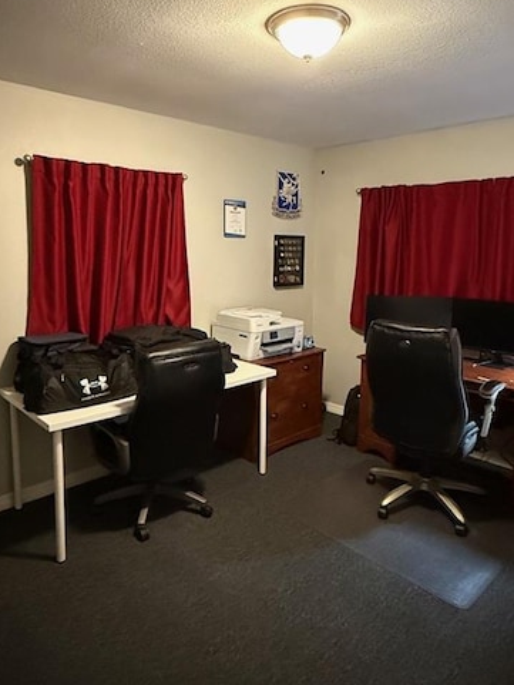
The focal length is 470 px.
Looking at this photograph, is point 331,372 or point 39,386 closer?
point 39,386

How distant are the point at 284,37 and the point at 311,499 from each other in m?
2.45

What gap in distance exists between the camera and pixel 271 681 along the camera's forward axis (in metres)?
1.76

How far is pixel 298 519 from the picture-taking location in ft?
9.01

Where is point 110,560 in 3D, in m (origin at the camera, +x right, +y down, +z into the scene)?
(-0.72, 1.05, 2.36)

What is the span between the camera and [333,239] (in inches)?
169

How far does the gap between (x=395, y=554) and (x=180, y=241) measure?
228 centimetres

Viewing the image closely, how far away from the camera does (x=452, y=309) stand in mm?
3444

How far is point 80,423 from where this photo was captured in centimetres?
222

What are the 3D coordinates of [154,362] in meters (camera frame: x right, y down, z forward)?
(-0.48, 0.08, 2.21)

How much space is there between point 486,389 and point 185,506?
183 centimetres

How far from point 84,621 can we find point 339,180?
3.67 m

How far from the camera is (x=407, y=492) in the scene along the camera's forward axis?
286 cm

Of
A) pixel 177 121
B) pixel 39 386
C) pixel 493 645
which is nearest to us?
pixel 493 645

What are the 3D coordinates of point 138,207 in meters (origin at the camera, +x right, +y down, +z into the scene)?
(-0.77, -0.89, 3.01)

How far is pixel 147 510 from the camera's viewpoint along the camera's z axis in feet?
8.53

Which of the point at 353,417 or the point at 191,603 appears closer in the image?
the point at 191,603

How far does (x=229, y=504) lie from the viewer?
2.87 metres

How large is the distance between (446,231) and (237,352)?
5.91ft

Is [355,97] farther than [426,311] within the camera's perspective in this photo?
No

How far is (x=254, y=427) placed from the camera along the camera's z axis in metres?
3.37

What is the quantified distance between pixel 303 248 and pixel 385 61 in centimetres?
219

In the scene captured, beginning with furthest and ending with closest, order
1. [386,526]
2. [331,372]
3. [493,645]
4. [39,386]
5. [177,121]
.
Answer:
[331,372], [177,121], [386,526], [39,386], [493,645]
